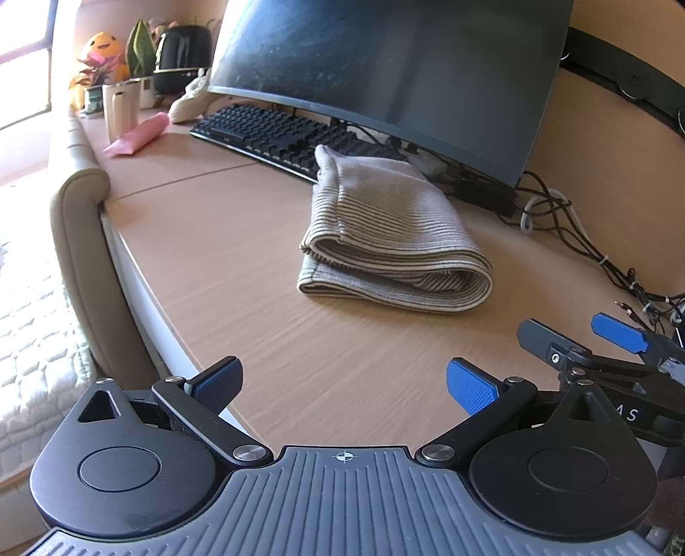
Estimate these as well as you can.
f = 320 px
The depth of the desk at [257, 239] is 0.302 m.
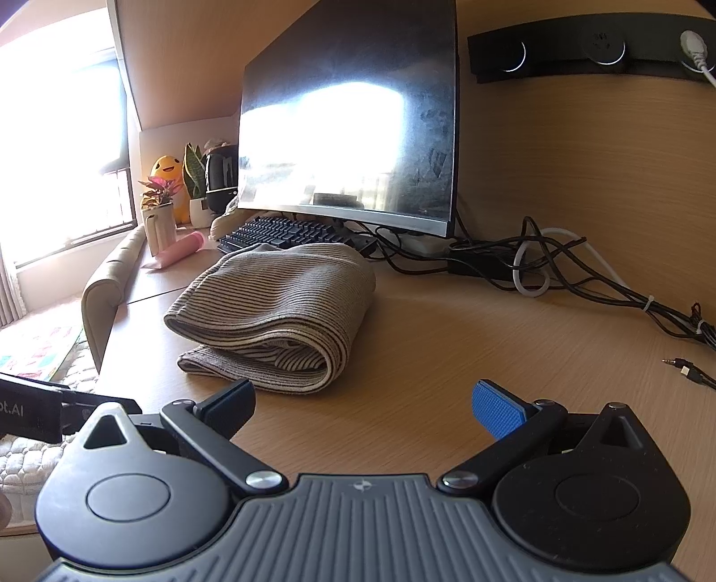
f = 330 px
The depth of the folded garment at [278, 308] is 0.255 m.
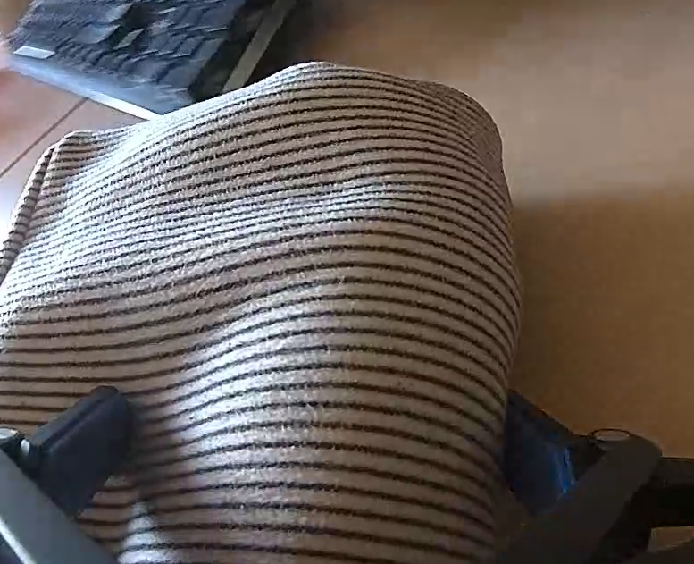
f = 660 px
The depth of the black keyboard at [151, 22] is 0.371 m.
